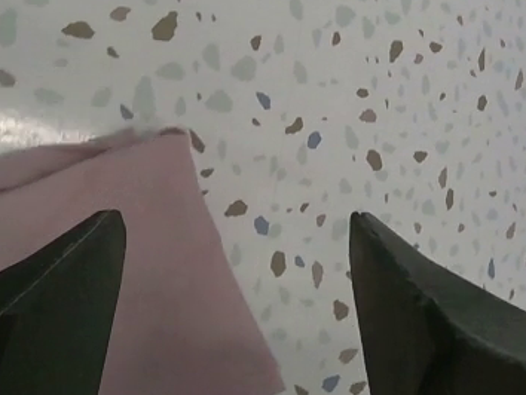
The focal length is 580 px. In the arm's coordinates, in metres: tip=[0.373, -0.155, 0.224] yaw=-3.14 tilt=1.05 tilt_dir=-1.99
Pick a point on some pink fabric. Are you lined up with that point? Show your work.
Pink fabric: at (189, 364)
Where the gripper would land, going straight down: (18, 193)
Offset right in the picture ≈ 0.110 m
Offset up in the picture ≈ -0.114 m
Picture right, in the arm's axes = (cos(yaw), sin(yaw)) = (cos(-3.14), sin(-3.14)) = (-1.000, -0.002)
Picture up, in the arm's axes = (-sin(yaw), cos(yaw)) = (0.002, -1.000)
Move = offset right * picture right + offset up * picture up = 0.110 * (-1.000, -0.002) + (-0.114) * (0.002, -1.000) = (-0.110, 0.114) m
New position = tip + move = (0.373, -0.155) + (-0.110, 0.114) = (0.263, -0.041) m
Length of the move = sqrt((-0.110)^2 + 0.114^2) = 0.158 m
Lined up (within 0.02 m)? 0.158 >= 0.02, so no
